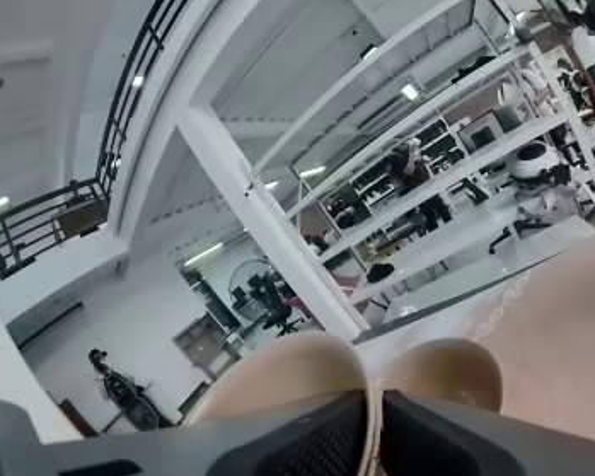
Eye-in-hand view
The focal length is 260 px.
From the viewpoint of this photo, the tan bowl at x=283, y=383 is 13.1 cm away.
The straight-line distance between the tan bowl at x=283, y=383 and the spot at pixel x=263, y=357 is 1.8 cm.
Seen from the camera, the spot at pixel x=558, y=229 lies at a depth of 132.9 cm.
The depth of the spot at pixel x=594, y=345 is 8.5 cm.
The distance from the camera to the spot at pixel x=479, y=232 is 133.9 cm.
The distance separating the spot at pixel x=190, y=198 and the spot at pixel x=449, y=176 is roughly 407.8 cm.
